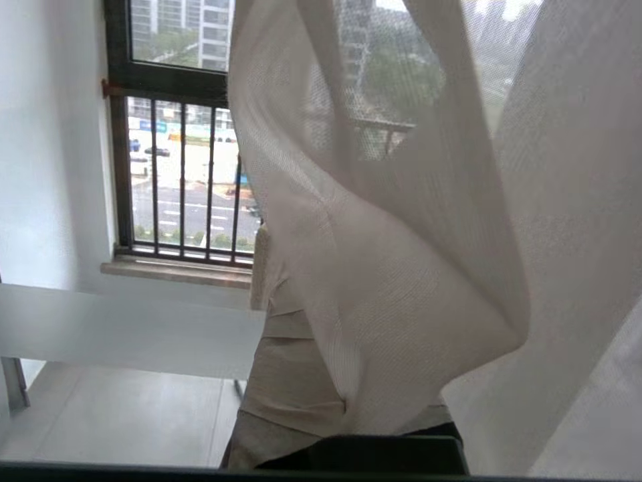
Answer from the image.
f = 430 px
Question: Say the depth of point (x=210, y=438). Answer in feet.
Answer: 5.1 feet

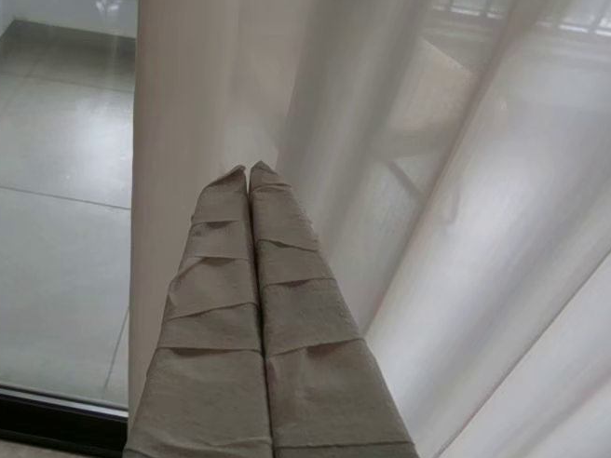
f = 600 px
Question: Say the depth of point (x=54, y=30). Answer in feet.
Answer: 6.5 feet

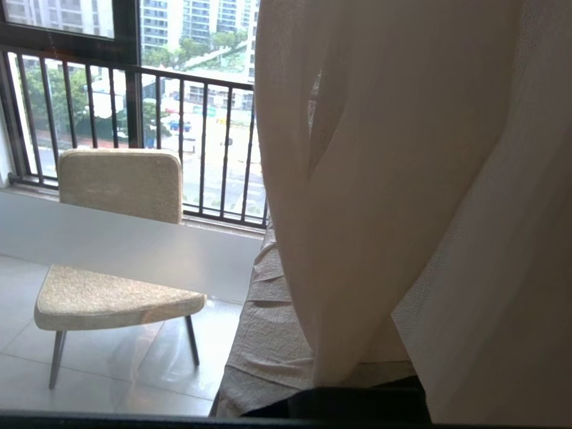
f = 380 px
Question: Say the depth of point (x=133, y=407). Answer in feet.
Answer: 4.6 feet

